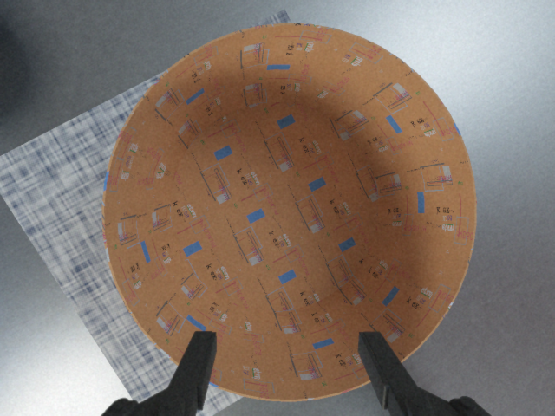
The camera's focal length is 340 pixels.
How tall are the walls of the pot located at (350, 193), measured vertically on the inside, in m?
0.139
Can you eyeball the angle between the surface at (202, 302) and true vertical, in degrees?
11
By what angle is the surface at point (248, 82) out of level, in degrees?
82
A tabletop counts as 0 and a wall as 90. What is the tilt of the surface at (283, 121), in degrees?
0
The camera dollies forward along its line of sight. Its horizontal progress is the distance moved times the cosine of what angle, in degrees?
83
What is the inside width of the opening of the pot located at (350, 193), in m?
0.257
